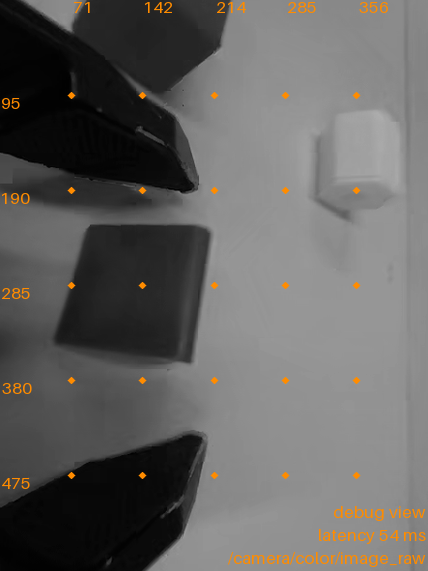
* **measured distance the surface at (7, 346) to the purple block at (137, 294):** 3.0cm
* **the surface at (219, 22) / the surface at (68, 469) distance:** 10.9cm
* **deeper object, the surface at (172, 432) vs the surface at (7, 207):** the surface at (172, 432)
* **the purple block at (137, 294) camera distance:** 8.4cm
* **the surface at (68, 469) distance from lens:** 8.4cm
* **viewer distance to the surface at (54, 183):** 8.9cm
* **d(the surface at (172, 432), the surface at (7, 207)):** 7.0cm
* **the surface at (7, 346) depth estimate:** 8.1cm
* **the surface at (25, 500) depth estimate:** 7.2cm
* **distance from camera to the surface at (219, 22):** 8.8cm
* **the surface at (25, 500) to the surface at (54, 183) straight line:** 6.7cm
